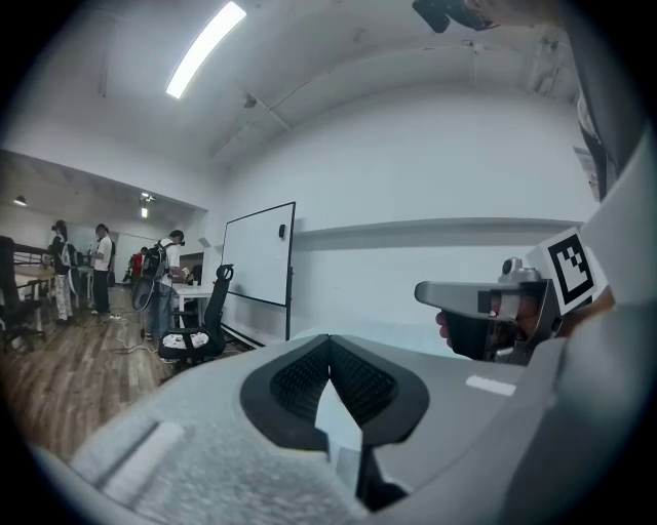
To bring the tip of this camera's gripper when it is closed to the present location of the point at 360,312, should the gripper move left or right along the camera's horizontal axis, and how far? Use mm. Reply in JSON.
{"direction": "right", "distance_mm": 257}

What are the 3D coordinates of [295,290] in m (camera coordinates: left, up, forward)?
(0.357, -0.327, 1.586)

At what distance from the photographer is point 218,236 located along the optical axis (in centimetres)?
235.3

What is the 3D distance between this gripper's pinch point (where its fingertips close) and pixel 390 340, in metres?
0.830

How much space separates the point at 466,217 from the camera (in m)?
0.831

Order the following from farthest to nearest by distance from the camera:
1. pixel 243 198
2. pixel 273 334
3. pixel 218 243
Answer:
pixel 218 243, pixel 243 198, pixel 273 334

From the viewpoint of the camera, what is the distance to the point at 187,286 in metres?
2.036

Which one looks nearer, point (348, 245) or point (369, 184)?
point (369, 184)

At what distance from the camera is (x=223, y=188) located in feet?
8.524

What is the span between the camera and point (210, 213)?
2420 mm

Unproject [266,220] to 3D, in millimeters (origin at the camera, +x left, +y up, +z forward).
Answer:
(637, 393, 1488)

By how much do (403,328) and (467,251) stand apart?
0.742 m

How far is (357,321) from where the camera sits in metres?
1.246

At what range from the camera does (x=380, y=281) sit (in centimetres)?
120.9

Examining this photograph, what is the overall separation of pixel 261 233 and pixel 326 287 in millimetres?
859

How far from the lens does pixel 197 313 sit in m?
2.357

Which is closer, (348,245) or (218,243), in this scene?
(348,245)

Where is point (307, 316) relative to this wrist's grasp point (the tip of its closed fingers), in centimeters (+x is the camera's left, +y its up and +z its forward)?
(22.4, -51.2, 137.0)

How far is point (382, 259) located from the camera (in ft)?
4.026

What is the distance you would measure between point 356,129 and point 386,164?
61.9 centimetres

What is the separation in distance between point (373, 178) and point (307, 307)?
4.336ft

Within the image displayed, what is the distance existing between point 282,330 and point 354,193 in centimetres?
158.1

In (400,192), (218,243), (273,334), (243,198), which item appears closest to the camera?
(400,192)

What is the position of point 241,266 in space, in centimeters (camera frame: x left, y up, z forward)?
(97.2, -7.3, 159.3)

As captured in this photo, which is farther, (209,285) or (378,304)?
(209,285)

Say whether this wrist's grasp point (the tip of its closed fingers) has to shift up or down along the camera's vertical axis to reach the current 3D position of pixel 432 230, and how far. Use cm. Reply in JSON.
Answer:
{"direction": "up", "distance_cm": 28.3}

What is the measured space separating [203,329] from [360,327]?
150.9cm
